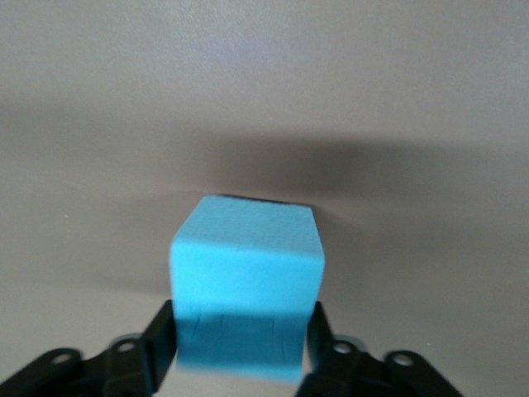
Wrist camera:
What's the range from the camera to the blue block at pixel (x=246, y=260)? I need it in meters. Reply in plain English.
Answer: The distance between the lens and the blue block at pixel (x=246, y=260) is 0.132 meters.
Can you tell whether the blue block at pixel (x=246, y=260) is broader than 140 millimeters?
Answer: no
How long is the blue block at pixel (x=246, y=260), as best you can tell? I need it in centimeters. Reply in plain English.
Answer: In real life, the blue block at pixel (x=246, y=260) is about 8.9 centimeters long.
